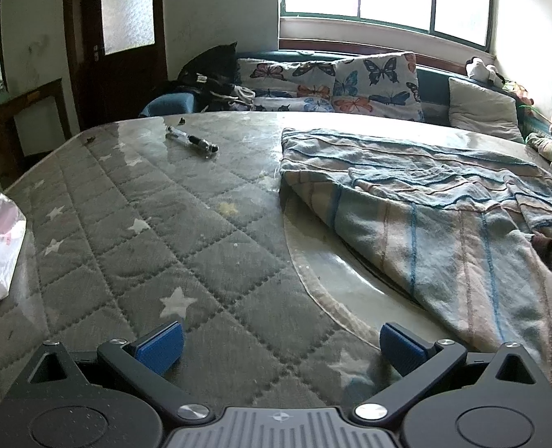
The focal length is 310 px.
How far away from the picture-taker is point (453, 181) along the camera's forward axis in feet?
0.957

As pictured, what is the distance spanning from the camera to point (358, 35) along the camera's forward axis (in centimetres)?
218.9

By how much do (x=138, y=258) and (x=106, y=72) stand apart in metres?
2.566

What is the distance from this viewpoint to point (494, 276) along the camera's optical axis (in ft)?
0.590

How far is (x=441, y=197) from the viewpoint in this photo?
0.877 ft

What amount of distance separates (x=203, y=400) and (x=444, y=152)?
41.6 cm

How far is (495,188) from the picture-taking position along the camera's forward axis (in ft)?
1.006

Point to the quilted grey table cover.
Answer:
[149, 225]

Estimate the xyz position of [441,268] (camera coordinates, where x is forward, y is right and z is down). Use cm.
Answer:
(19.1, 11.7, 2.9)

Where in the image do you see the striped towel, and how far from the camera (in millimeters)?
(436, 212), 234 millimeters

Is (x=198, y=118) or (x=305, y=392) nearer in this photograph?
(x=305, y=392)

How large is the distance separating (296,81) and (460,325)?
1785 mm

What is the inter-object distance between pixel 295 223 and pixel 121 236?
0.472 ft

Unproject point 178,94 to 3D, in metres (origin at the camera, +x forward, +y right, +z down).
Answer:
(1.351, -0.473, -0.643)

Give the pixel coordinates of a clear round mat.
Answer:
[329,266]

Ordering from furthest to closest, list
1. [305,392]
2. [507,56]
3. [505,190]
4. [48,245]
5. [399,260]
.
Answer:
[507,56] > [505,190] > [48,245] > [399,260] > [305,392]

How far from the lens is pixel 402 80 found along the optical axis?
1.657m

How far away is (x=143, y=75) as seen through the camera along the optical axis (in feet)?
6.589

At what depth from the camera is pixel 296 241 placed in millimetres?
223
